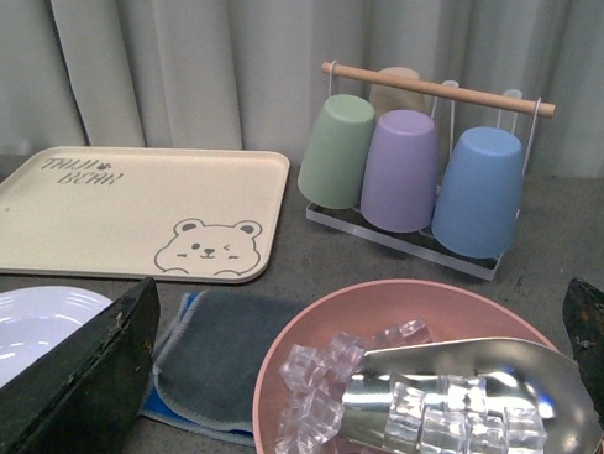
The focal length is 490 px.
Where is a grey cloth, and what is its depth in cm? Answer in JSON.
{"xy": [210, 353], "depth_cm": 41.8}
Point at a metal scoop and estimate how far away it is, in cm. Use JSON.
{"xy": [526, 375], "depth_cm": 29.5}
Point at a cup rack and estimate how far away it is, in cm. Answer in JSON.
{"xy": [419, 243], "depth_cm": 54.1}
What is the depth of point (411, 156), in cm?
46.2
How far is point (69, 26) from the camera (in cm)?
61.8
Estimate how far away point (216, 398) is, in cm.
38.2
